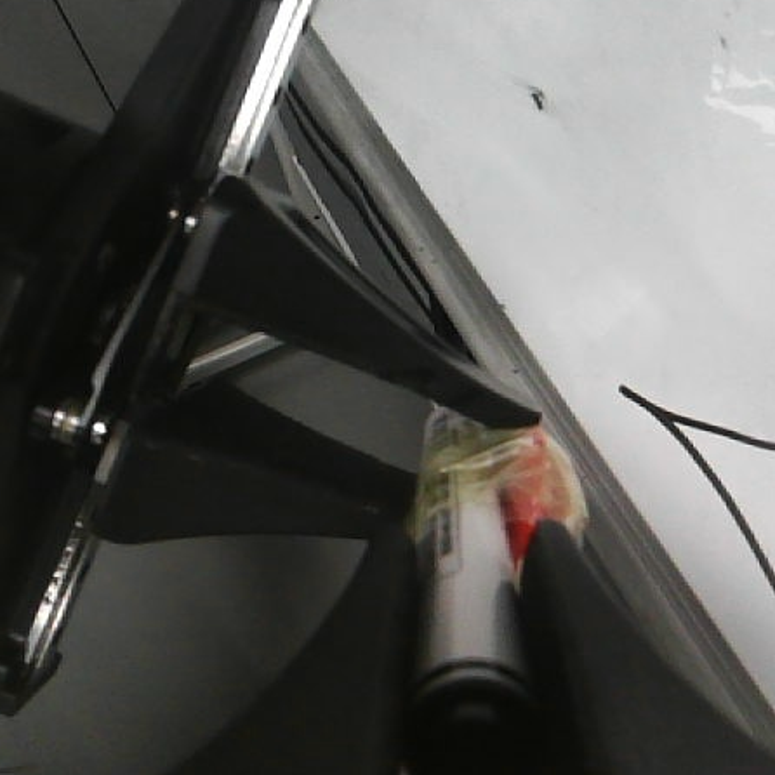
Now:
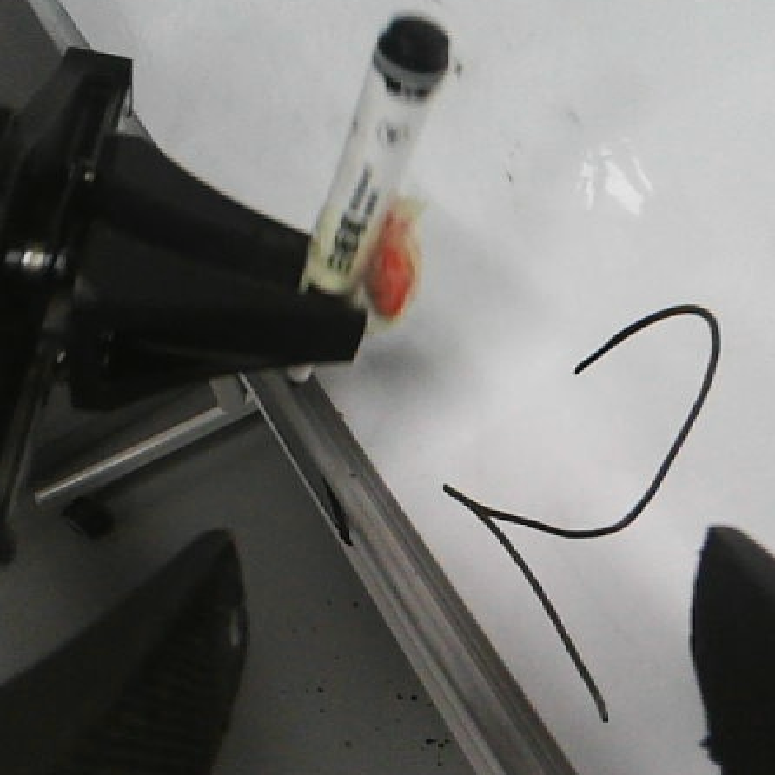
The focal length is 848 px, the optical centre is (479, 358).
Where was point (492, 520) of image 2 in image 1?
[678, 426]
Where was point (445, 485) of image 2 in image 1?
[622, 386]
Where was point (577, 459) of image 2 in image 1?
out of view
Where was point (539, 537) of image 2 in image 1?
[735, 448]
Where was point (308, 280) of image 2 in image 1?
moved
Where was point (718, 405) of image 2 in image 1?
out of view
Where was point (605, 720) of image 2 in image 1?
out of view
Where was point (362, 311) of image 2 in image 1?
moved
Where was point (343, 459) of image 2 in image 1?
[505, 354]
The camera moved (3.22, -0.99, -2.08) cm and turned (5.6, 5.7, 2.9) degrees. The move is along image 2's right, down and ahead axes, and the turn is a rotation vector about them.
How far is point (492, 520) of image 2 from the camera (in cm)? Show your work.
Same point in image 1: (678, 426)
Lens distortion: small
Without the rotation = (678, 426) rotated by (-5.6, -5.7, -2.9) degrees = (598, 500)
Disparity in x = 598 - 492 = 106 px
Pixels from centre = 598 - 479 = 119 px
Depth = (focal length * move right - pixels from centre * move ahead) / disparity = (848 * 3.22 - 119 * (-2.08)) / 106 = (2730.56 - (-247.52)) / 106 = 2978.08 / 106 = 28.1 cm
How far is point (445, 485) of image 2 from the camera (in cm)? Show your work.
Same point in image 1: (622, 386)
Lens distortion: small
Without the rotation = (622, 386) rotated by (-5.6, -5.7, -2.9) degrees = (540, 464)
Disparity in x = 540 - 445 = 95 px
Pixels from centre = 540 - 479 = 61 px
Depth = (focal length * move right - pixels from centre * move ahead) / disparity = (848 * 3.22 - 61 * (-2.08)) / 95 = (2730.56 - (-126.88)) / 95 = 2857.44 / 95 = 30.1 cm
